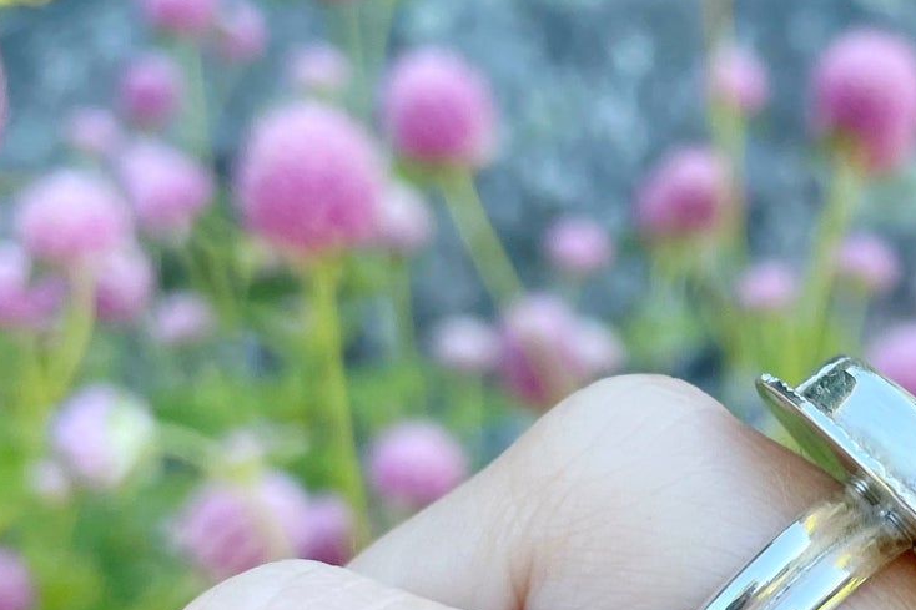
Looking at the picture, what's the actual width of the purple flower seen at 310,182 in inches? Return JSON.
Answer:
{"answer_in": 0.8}
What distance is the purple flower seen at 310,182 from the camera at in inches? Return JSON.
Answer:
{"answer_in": 11.7}
